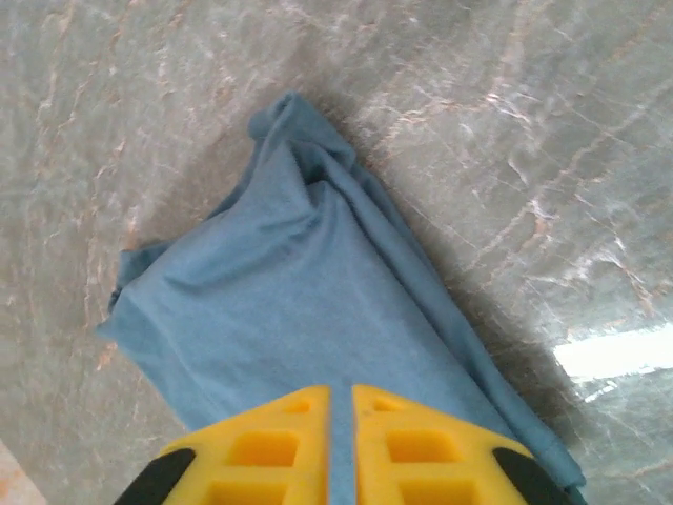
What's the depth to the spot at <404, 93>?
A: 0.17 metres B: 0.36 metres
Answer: A
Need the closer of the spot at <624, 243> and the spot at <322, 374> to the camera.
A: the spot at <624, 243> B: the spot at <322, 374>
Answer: A
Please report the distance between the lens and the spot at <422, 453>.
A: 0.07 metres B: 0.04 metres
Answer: A
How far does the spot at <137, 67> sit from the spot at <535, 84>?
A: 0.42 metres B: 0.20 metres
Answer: B
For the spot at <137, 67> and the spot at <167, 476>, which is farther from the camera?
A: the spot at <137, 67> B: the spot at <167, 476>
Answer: A
